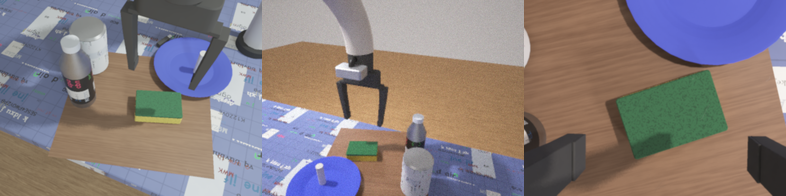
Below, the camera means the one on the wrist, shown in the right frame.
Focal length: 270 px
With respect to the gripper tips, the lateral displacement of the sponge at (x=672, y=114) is 0.2 inches right.
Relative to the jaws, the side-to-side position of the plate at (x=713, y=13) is 1.9 inches right.
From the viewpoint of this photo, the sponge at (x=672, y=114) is 9.8 inches away.
